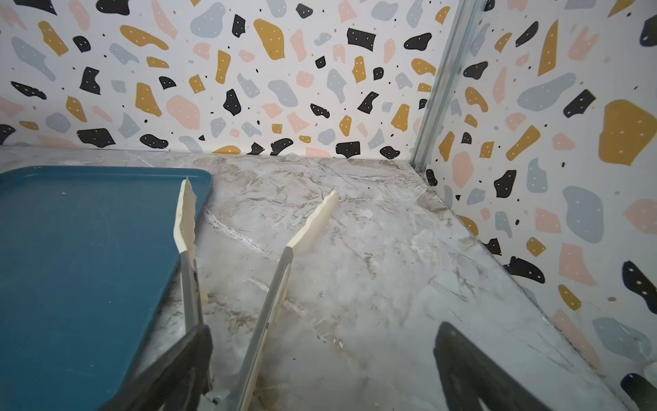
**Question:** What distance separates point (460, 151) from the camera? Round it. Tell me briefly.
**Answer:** The range from the camera to point (460, 151) is 44 cm.

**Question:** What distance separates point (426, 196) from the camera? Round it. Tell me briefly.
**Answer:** The range from the camera to point (426, 196) is 39 cm.

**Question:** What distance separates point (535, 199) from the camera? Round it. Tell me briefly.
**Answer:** The range from the camera to point (535, 199) is 31 cm.

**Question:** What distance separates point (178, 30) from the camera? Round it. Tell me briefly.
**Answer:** The range from the camera to point (178, 30) is 38 cm.

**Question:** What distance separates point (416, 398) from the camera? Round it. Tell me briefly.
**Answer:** The range from the camera to point (416, 398) is 17 cm.

